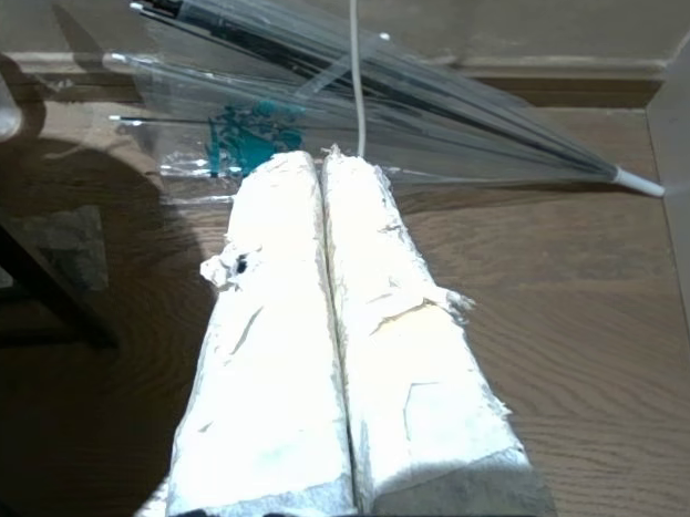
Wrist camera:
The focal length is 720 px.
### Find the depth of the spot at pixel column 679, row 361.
approx. 0.761 m

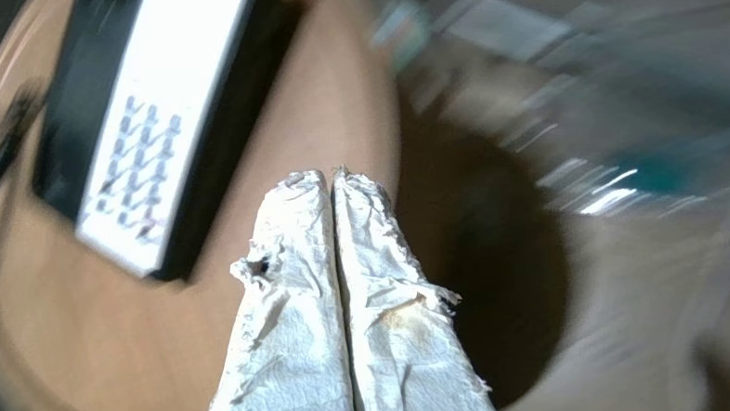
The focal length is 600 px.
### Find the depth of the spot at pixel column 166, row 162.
approx. 0.364 m

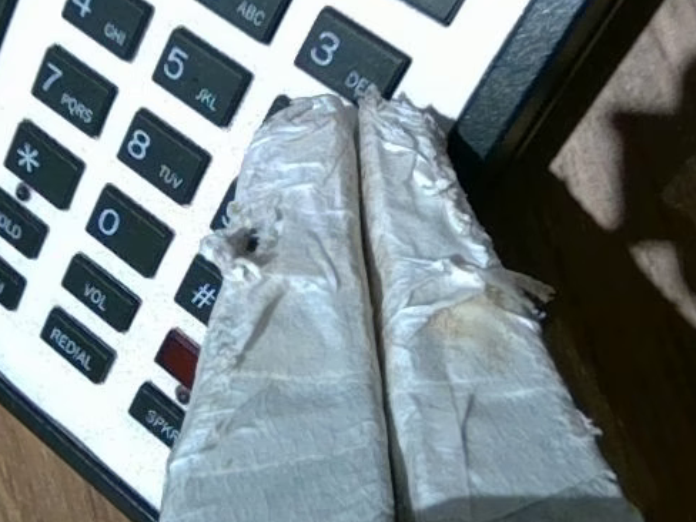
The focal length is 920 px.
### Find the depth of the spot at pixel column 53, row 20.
approx. 0.144 m

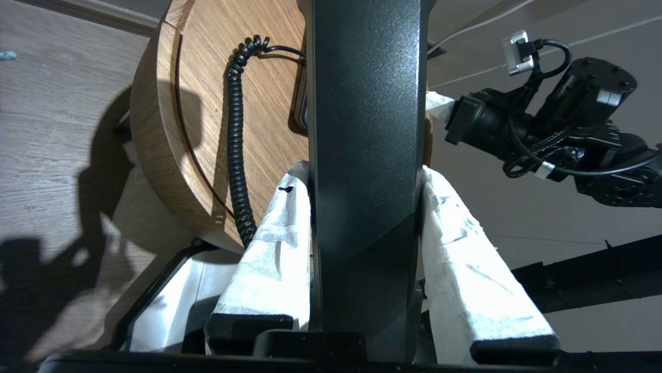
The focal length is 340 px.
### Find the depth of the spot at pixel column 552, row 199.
approx. 0.882 m

